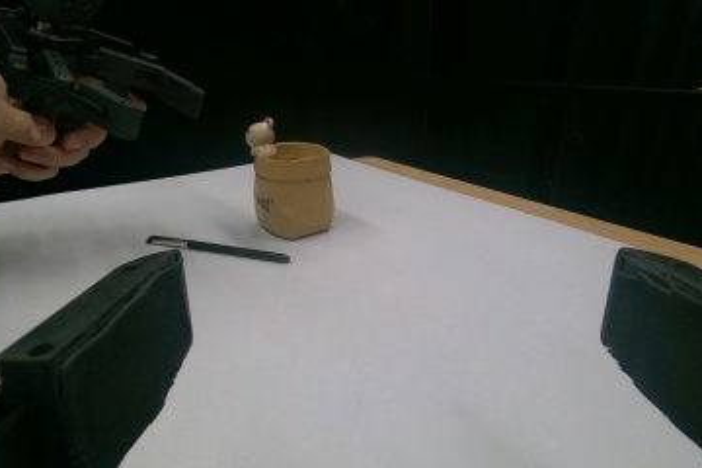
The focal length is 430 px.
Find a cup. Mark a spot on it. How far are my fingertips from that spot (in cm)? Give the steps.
Where the fingertips would meet: at (389, 258), depth ~ 11.2 cm
Cup: at (291, 182), depth ~ 37.9 cm
Forward = object depth - fingertip depth = 37.9 - 11.2 = 26.7 cm
Right of the fingertips ~ -6.6 cm
Down from the fingertips ~ -5.3 cm
Total distance = sqrt(forward**2 + right**2 + down**2) = sqrt(26.7**2 + (-6.6)**2 + (-5.3)**2) = 28.0 cm
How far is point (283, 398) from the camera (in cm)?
21.7
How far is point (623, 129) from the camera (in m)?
1.573
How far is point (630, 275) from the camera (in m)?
0.075
